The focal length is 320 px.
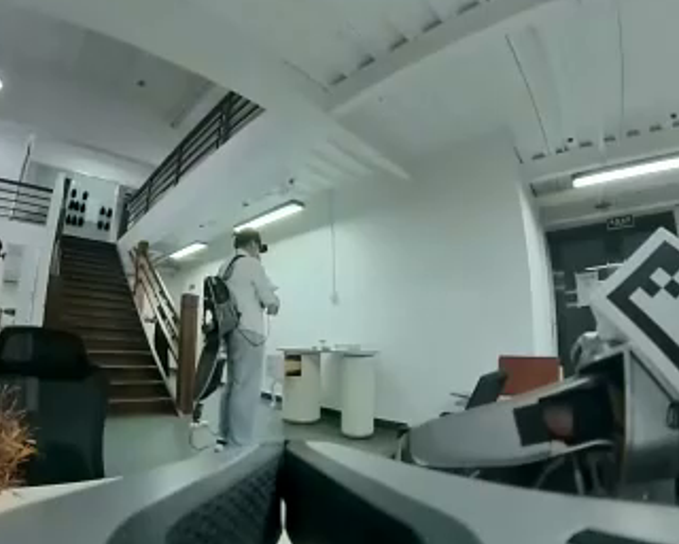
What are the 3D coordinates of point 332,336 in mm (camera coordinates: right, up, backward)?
(-68, -668, -3273)

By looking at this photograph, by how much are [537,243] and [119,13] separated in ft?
12.148

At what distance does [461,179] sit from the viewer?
2.743 metres

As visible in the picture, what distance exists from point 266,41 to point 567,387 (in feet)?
6.876

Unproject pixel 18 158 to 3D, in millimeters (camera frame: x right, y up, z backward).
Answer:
(-5741, 2253, -3959)

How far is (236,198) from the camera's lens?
351.5 centimetres

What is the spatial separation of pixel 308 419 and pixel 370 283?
1417 millimetres

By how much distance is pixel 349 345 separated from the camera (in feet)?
10.223

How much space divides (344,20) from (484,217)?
1788mm

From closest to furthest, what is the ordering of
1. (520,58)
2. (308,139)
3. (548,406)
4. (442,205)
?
(548,406) < (520,58) < (308,139) < (442,205)

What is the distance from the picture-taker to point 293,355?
9.695 feet

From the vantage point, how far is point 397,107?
230.0cm

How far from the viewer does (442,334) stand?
2.622 meters

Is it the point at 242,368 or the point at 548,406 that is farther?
the point at 242,368

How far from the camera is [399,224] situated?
119.84 inches

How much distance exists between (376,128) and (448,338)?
5.911 ft

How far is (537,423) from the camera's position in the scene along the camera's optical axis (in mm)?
138

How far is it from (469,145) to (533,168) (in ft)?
2.726

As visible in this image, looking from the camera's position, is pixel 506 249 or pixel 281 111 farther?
pixel 506 249

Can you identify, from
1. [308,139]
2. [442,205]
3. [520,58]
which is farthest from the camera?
[442,205]

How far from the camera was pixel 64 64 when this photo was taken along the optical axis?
3617 millimetres

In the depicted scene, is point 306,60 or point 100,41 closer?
point 306,60

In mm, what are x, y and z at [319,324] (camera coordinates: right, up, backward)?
(-209, -559, -3410)
